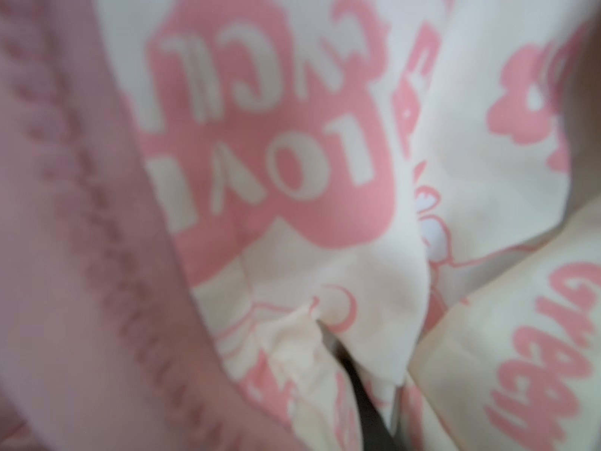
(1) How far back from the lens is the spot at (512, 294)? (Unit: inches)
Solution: 2.5
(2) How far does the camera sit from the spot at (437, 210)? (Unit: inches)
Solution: 2.6
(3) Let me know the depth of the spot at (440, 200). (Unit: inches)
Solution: 2.6
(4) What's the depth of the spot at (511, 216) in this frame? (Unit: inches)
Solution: 2.5
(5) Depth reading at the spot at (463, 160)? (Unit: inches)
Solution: 2.5
